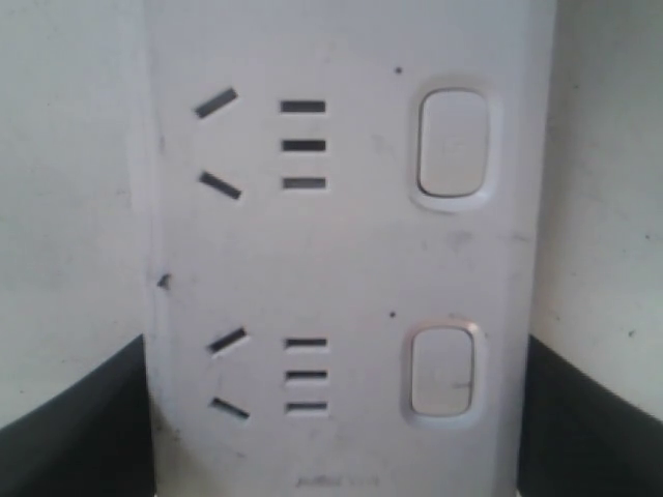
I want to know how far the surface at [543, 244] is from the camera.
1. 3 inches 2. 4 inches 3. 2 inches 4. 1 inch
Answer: 2. 4 inches
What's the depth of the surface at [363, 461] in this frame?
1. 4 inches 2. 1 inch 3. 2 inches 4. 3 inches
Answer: 4. 3 inches
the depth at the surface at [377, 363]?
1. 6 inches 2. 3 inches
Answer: 2. 3 inches
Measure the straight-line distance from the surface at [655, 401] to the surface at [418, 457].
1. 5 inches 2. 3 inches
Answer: 2. 3 inches
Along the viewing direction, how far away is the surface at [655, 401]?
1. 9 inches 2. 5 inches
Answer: 2. 5 inches
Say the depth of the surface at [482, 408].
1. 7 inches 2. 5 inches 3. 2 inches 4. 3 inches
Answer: 4. 3 inches
